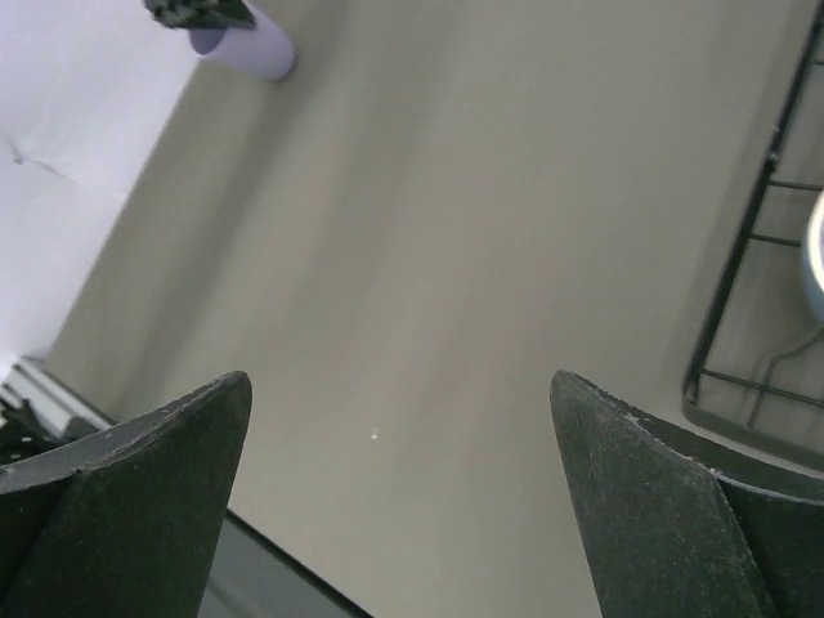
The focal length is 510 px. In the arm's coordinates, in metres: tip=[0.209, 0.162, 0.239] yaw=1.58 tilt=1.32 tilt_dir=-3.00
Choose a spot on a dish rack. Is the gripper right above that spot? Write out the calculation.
Dish rack: pixel (765, 408)
Where the gripper would land: (561, 465)
Error right in the image ≈ 0.122 m
Error up in the image ≈ 0.024 m
Image right, in the arm's axes = (cos(yaw), sin(yaw)) = (cos(1.58), sin(1.58)) = (-0.009, 1.000)
Image up, in the arm's axes = (-sin(yaw), cos(yaw)) = (-1.000, -0.009)
Move = error right × image right + error up × image up = 0.122 × (-0.009, 1.000) + 0.024 × (-1.000, -0.009) = (-0.025, 0.122) m
Target = tip + move = (0.209, 0.162) + (-0.025, 0.122) = (0.184, 0.284) m
Length of the move = √((-0.025)² + 0.122²) = 0.125 m
Lined up (within 0.02 m)? 0.125 ≥ 0.02, so no
